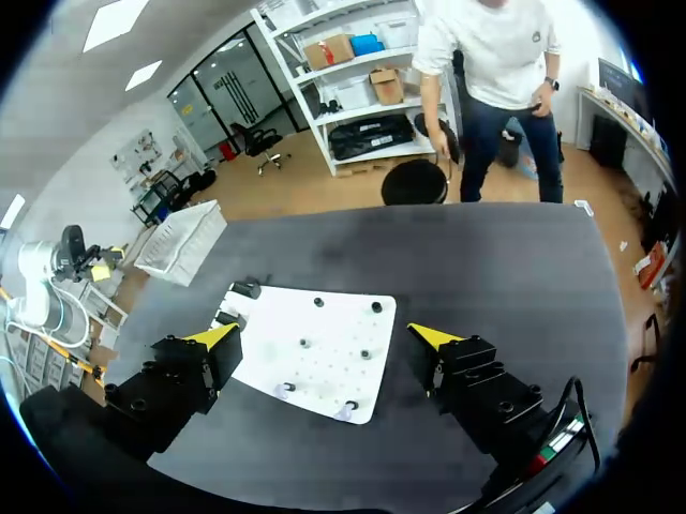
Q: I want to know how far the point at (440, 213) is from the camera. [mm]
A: Somewhere near 338 millimeters.
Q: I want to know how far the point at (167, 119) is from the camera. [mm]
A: Somewhere near 3269 millimeters.
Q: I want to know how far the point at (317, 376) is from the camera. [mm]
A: Somewhere near 237 millimeters.
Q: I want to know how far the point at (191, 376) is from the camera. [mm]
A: Somewhere near 56 millimeters.
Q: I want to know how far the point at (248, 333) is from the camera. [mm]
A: Somewhere near 312 millimeters.
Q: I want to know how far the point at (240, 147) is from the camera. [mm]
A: Somewhere near 4113 millimeters.
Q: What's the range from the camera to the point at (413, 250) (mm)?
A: The depth is 314 millimeters.
